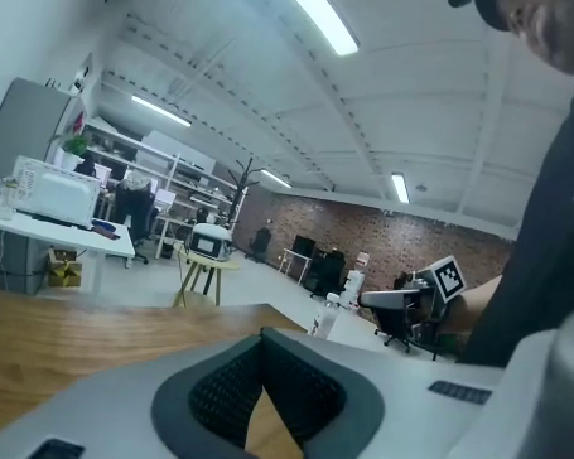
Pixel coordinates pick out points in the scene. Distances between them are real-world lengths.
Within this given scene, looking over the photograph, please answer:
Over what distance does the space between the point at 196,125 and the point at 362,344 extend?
5325 millimetres

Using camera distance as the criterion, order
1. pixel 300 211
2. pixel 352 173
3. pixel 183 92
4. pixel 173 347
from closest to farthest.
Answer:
pixel 173 347
pixel 183 92
pixel 352 173
pixel 300 211

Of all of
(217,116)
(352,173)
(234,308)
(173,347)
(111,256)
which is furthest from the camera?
(352,173)

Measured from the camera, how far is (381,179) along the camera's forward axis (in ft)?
12.750

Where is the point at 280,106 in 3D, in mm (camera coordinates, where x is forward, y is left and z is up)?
(2674, 56, 1900)

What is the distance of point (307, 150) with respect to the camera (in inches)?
153.19

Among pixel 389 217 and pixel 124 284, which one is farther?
pixel 389 217

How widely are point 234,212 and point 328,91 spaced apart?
1.787 metres

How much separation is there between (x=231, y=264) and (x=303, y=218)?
4.268 meters

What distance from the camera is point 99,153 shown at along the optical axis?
237.7cm

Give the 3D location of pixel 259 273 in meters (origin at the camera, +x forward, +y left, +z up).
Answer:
(4.511, 0.663, -1.061)

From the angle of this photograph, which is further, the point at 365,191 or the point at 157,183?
the point at 365,191

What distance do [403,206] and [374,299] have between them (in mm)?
4826

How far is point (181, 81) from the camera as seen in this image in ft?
7.754

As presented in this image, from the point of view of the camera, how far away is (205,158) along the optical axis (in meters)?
4.787

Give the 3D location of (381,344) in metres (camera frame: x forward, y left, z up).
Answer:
(2.617, -1.535, -1.787)

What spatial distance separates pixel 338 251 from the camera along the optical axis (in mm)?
4685

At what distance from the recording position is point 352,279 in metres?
4.233

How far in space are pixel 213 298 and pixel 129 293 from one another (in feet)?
3.576

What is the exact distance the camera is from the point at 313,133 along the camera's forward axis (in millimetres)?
3176

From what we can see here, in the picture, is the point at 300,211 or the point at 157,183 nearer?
the point at 157,183

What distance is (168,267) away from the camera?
2558 mm

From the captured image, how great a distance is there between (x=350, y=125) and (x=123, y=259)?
3.709 meters
